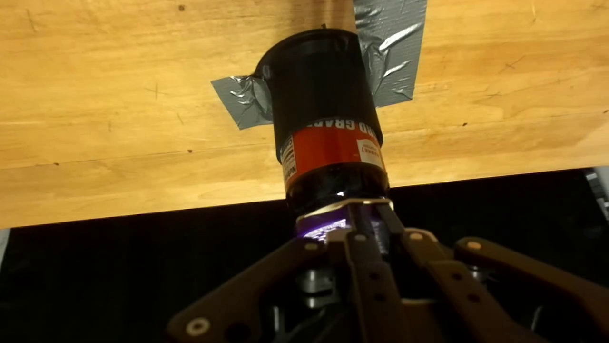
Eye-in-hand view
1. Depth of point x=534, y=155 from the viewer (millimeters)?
477 mm
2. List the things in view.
A dark cylindrical container with a red-orange label, silver tape, a wooden surface, and a dark jointed gripper are in view.
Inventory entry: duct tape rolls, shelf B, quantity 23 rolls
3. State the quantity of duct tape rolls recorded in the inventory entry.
23 rolls
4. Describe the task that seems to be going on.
Gripping or manipulating the end of a container
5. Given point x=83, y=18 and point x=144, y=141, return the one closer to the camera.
point x=83, y=18
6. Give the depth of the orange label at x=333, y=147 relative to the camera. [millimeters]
214 mm
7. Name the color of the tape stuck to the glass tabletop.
The tabletop is wooden; the tape is silver-gray.
